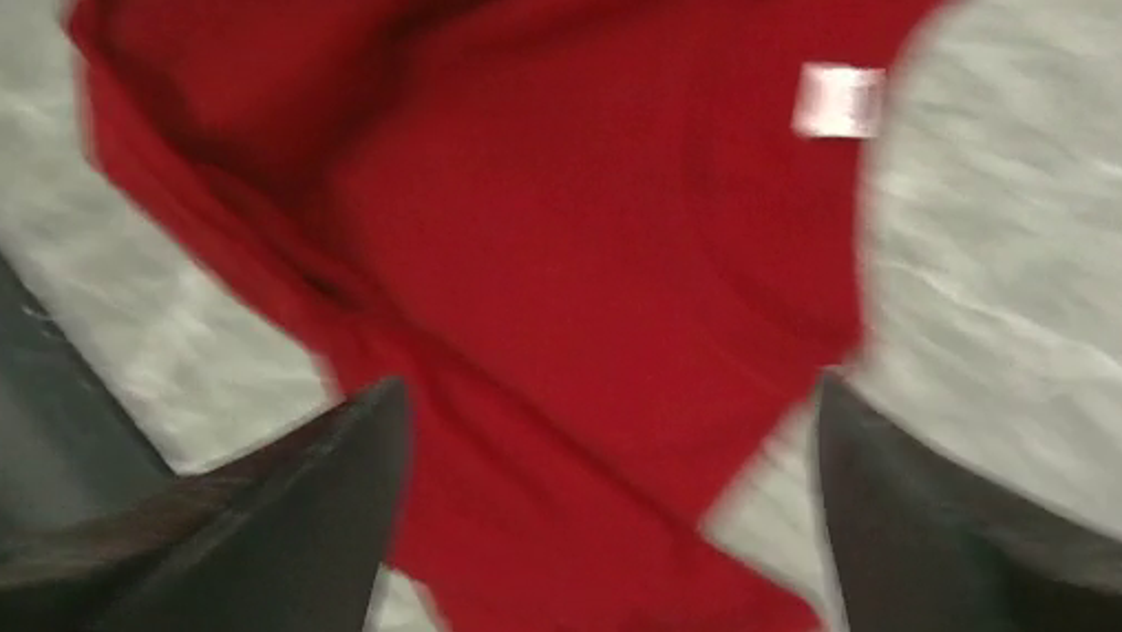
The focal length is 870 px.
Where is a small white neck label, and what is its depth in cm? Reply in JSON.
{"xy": [838, 96], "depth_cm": 32.8}
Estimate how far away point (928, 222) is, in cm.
32.5
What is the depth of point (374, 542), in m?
0.131
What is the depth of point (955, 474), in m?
0.100
